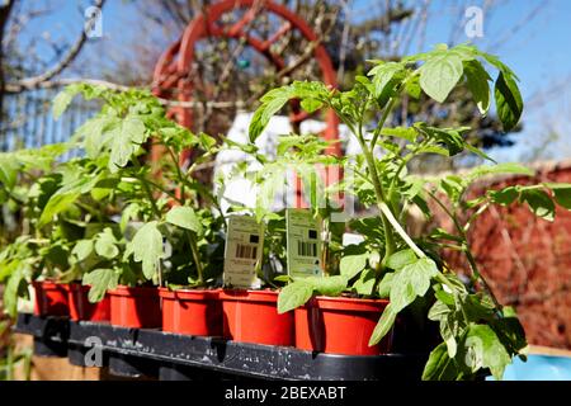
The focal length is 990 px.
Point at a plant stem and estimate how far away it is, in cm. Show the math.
Pixel: (378, 196)
Opposite edges: (359, 128), (391, 254)
Apparent span = sqrt((391 - 359)^2 + (254 - 128)^2) = 130 px
Real span: about 12.4 cm
Distance from the camera = focal length * real span / apparent span = 990 * 12.4 / 130 = 94.4 cm
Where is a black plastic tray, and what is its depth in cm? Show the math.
Pixel: (210, 355)
Opposite edges: (15, 329), (419, 374)
Apparent span = sqrt((419 - 15)^2 + (374 - 329)^2) = 406 px
Real span: about 43.6 cm
Distance from the camera = focal length * real span / apparent span = 990 * 43.6 / 406 = 106.3 cm
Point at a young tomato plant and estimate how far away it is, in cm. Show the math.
Pixel: (141, 196)
Opposite edges: (108, 89), (171, 284)
Apparent span = sqrt((171 - 108)^2 + (284 - 89)^2) = 205 px
Real span: about 24.1 cm
Distance from the camera = focal length * real span / apparent span = 990 * 24.1 / 205 = 116.4 cm
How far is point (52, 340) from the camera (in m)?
1.319
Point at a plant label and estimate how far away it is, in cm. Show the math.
Pixel: (242, 251)
Opposite edges: (240, 287), (245, 216)
Apparent span = sqrt((245 - 240)^2 + (287 - 216)^2) = 71 px
Real span: about 7.7 cm
Distance from the camera = focal length * real span / apparent span = 990 * 7.7 / 71 = 107.4 cm
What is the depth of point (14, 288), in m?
1.254
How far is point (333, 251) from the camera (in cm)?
108.8
